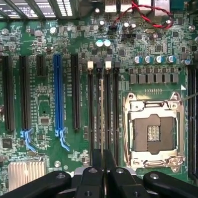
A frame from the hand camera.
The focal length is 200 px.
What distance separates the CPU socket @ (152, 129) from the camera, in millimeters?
about 244 mm
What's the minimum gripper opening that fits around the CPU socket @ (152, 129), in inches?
about 2.9 in
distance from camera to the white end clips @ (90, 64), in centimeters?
about 22.3 cm
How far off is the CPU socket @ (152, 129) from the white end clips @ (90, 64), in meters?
about 0.113 m
